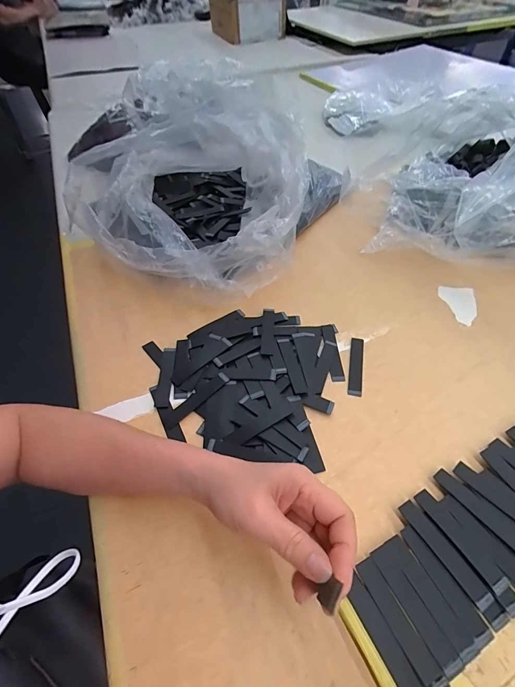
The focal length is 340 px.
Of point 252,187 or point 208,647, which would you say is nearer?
point 208,647

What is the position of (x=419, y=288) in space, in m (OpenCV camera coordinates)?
(0.258, -0.088, 0.538)

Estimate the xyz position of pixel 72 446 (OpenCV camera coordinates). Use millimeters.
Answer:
(-169, 94, 309)

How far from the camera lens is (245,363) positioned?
44.5 cm

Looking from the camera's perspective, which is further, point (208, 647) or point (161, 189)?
point (161, 189)

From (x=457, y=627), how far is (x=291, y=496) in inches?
7.03

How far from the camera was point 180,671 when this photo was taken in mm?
262

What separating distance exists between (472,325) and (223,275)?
36.6cm

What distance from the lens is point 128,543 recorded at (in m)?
0.313

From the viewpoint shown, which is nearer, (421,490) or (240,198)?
(421,490)

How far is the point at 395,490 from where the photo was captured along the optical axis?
34.8cm

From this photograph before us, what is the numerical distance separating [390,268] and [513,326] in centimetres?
19.4

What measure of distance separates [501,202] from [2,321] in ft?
6.457

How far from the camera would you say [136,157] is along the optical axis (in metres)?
0.585

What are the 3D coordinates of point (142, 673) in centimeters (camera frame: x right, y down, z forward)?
(-8.9, 25.4, 26.0)

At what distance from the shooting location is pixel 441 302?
0.518 meters

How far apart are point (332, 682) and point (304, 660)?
24 mm

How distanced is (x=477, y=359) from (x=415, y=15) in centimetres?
188.3

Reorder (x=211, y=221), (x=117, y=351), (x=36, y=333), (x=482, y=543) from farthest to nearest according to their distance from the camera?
(x=36, y=333) → (x=211, y=221) → (x=117, y=351) → (x=482, y=543)

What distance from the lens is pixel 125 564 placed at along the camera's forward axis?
30.4 cm

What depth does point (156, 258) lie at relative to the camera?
1.559 ft

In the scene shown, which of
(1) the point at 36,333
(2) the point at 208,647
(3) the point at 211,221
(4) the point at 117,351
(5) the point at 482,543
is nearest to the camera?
(2) the point at 208,647

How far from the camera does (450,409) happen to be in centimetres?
40.4
